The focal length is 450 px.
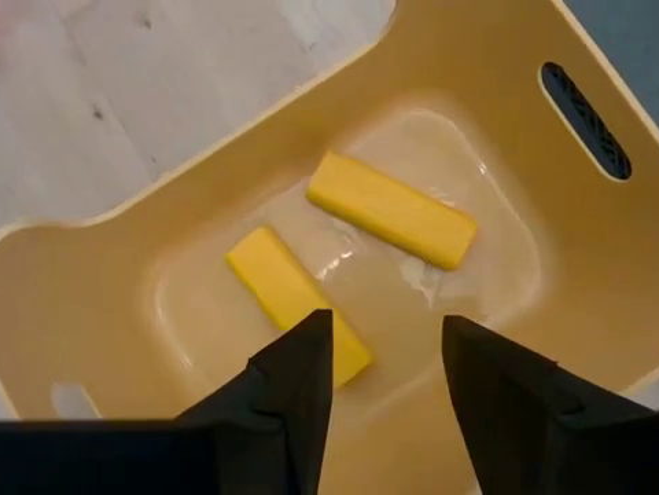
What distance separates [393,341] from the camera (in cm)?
20.1

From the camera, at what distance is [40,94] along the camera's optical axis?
0.744 ft

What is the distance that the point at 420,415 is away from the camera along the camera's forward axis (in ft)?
0.576

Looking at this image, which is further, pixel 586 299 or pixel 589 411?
pixel 586 299

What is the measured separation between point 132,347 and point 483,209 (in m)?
0.166

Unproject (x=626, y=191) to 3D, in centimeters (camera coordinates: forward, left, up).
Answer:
(14.0, -9.6, 1.8)

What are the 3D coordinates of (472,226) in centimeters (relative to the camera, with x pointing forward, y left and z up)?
(19.0, -6.2, 0.9)

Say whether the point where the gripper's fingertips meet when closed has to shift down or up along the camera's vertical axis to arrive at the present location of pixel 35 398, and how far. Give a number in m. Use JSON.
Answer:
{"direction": "down", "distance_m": 0.028}

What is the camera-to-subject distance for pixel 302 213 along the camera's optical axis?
20.8cm

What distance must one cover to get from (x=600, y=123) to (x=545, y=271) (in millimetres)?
72

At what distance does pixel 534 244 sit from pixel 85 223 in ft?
0.597

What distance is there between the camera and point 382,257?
20.5 centimetres

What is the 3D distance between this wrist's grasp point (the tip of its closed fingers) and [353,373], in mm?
88

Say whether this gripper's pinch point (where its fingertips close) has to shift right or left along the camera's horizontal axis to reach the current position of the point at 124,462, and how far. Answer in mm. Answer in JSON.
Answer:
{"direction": "left", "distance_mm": 31}

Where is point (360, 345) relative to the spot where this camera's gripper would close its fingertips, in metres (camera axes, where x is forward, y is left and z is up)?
(0.083, 0.001, -0.023)

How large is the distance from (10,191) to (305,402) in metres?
0.225

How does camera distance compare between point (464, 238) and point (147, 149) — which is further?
point (147, 149)

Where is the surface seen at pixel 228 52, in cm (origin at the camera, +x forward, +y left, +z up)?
(22.2, 5.0, 9.6)

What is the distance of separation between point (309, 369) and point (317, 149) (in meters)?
0.144

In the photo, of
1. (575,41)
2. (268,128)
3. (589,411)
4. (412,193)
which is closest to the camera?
(589,411)

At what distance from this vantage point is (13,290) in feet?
0.478

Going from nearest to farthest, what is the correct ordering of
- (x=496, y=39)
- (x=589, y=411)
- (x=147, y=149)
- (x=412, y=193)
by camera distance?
(x=589, y=411) → (x=496, y=39) → (x=412, y=193) → (x=147, y=149)

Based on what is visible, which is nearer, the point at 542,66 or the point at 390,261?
the point at 542,66

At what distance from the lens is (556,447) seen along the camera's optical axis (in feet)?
0.194

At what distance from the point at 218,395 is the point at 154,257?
0.154 meters

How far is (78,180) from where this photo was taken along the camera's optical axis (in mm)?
222

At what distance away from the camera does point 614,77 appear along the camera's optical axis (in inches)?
5.00
